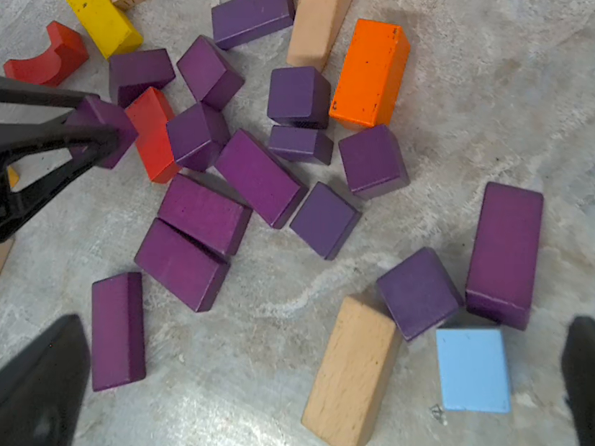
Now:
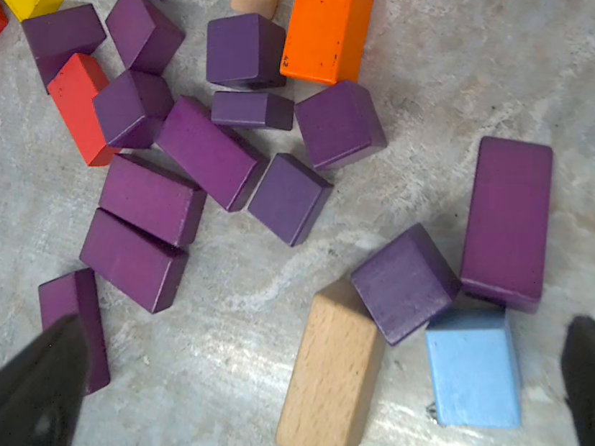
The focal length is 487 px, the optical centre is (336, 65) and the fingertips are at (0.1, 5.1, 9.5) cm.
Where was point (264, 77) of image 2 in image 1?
[313, 117]
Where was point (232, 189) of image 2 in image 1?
[277, 208]
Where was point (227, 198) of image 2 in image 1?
[272, 216]
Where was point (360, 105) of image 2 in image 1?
[391, 147]
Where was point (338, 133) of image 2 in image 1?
[375, 164]
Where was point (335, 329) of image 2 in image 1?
[361, 325]
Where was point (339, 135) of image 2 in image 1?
[375, 166]
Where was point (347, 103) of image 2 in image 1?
[381, 143]
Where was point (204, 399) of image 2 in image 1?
[233, 395]
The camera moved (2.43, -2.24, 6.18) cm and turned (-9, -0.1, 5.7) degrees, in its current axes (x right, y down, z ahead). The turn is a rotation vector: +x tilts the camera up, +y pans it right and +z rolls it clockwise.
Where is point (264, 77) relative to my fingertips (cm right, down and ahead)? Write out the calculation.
Same point in image 1: (313, 117)
Lens distortion: small
Corrected for the turn = (313, 117) rotated by (9, 0.1, -5.7) degrees = (315, 42)
Shift in x = 315 - 264 = 51 px
Pixels from centre = 315 - 336 = -21 px
Depth = (focal length · move right - pixels from centre · move ahead) / shift = (487 · 2.43 - (-21) · 6.18) / 51 = (1183.41 - (-129.78)) / 51 = 1313.19 / 51 = 25.7 cm
Right of the camera = (x - centre x) · depth / focal length = (264 - 336) · 25.7 / 487 = -3.8 cm
Down from the camera = (y - centre y) · depth / focal length = (77 - 65) · 25.7 / 487 = 0.6 cm
Offset = (right, down, depth) - fingertips = (-3.8, 0.6, 25.7) - (0.1, 5.1, 9.5) = (-3.9, -4.5, 16.2) cm
Between the fingers? no
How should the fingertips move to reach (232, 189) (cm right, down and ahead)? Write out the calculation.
Same point in image 1: (277, 208)
Lens distortion: small
Corrected for the turn = (277, 208) rotated by (9, 0.1, -5.7) degrees = (290, 133)
Shift in x = 290 - 232 = 58 px
Pixels from centre = 290 - 336 = -46 px
Depth = (focal length · move right - pixels from centre · move ahead) / shift = (487 · 2.43 - (-46) · 6.18) / 58 = (1183.41 - (-284.28)) / 58 = 1467.69 / 58 = 25.3 cm
Right of the camera ≈ -5.4 cm
Down from the camera ≈ 6.0 cm
Offset = (right, down, depth) - fingertips = (-5.4, 6.0, 25.3) - (0.1, 5.1, 9.5) = (-5.5, 0.9, 15.8) cm
Between the fingers? no
